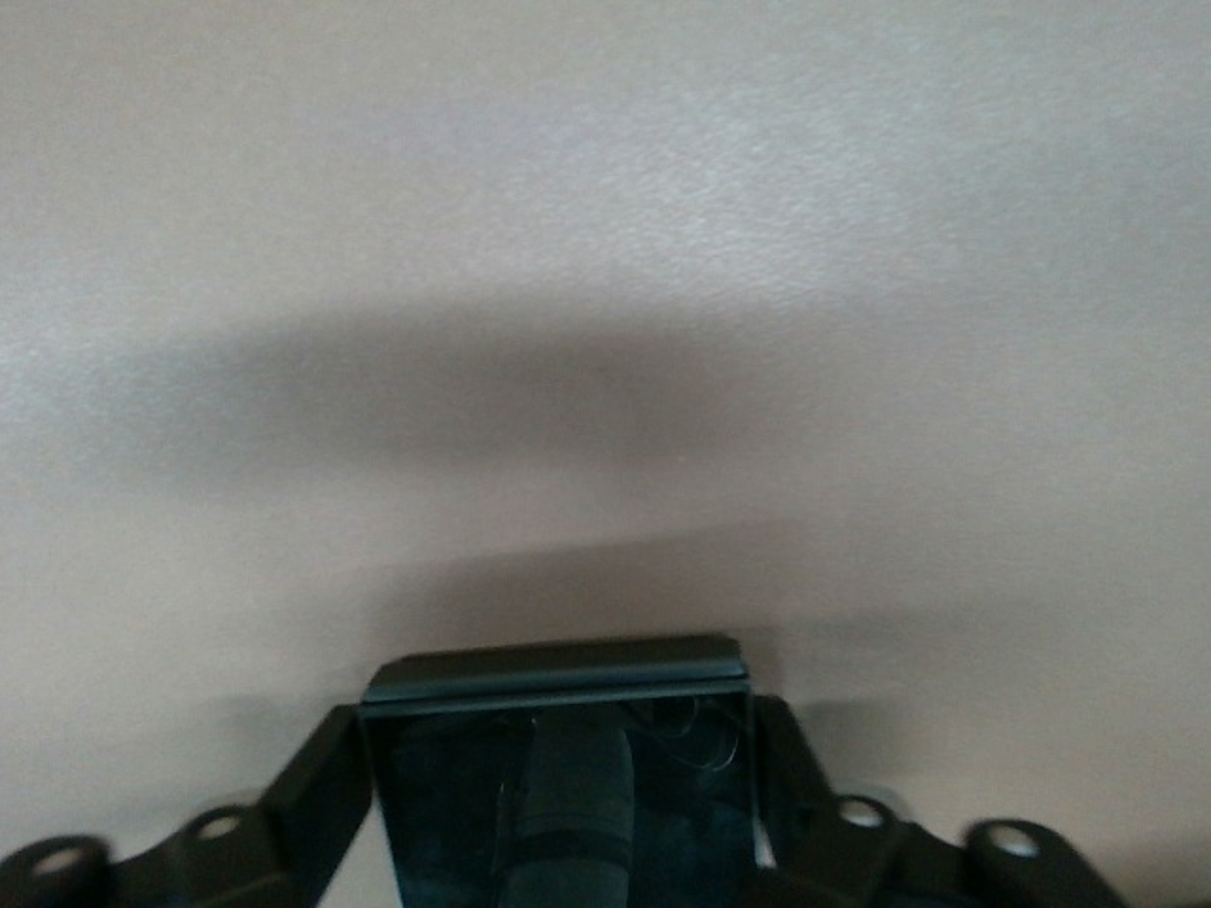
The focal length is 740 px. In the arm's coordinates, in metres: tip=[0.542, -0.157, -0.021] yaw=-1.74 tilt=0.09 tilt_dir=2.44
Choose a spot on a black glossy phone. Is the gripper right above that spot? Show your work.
Black glossy phone: at (549, 680)
Spot straight below the gripper: (561, 723)
Gap right in the picture ≈ 0.002 m
Gap up in the picture ≈ 0.026 m
Picture right, in the arm's axes = (cos(yaw), sin(yaw)) = (cos(-1.74), sin(-1.74)) = (-0.168, -0.986)
Picture up, in the arm's axes = (-sin(yaw), cos(yaw)) = (0.986, -0.168)
Move = gap right * picture right + gap up * picture up = 0.002 * (-0.168, -0.986) + 0.026 * (0.986, -0.168) = (0.025, -0.006) m
New position = tip + move = (0.542, -0.157) + (0.025, -0.006) = (0.567, -0.163) m
Length of the move = sqrt(0.025^2 + (-0.006)^2) = 0.026 m
Lined up (within 0.02 m)? 0.026 >= 0.02, so no
